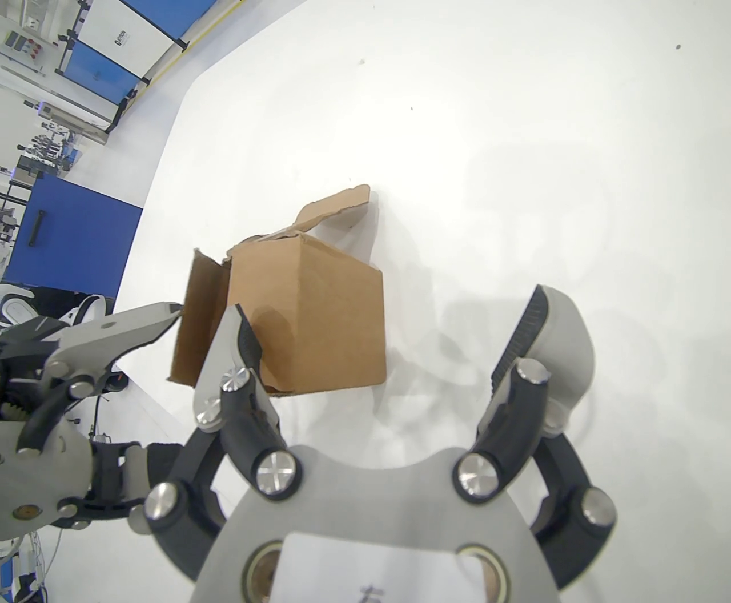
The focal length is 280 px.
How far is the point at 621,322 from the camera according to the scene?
13.0 cm

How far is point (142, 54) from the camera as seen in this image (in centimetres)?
334.9

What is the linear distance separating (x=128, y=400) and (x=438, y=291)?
294.7cm

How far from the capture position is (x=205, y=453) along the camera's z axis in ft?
0.234

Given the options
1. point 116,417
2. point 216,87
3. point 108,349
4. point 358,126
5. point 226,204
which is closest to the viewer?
point 108,349

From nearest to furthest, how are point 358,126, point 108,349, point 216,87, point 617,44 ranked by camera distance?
point 108,349 < point 617,44 < point 358,126 < point 216,87

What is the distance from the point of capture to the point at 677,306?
120 millimetres

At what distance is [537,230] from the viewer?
158mm

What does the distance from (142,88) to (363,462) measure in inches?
231.72

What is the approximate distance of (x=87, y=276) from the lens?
95.9cm

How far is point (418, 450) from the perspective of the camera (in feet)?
0.536

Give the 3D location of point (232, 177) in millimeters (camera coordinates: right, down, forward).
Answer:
(-191, -155, 362)

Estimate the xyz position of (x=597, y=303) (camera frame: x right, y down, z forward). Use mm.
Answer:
(110, 5, 136)

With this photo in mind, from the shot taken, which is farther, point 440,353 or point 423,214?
point 423,214

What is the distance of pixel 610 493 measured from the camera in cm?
11.7

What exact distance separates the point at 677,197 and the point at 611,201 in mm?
27

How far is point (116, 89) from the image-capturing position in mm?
3655

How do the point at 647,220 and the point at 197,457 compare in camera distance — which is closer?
the point at 197,457

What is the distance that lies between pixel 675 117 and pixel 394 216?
16.5cm

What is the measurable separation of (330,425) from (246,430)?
0.472 ft

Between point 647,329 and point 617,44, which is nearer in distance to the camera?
point 647,329

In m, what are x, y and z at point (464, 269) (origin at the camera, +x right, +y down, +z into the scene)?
(0.056, -0.014, 0.175)

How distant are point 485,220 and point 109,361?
0.209 m
